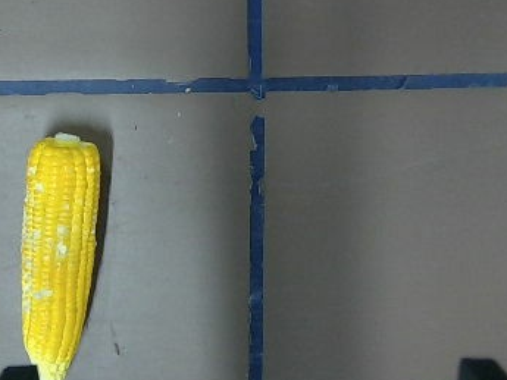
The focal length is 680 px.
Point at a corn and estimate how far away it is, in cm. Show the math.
Pixel: (60, 206)
Opposite edges: (22, 262), (92, 266)
Size in pixels = √((92 - 22)² + (266 - 262)²) = 70 px
Real size ≈ 4.6 cm
Depth = focal length · real size / size in pixels = 680 · 4.6 / 70 = 44.7 cm
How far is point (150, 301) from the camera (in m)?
0.50
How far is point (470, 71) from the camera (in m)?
0.47
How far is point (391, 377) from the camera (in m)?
0.51
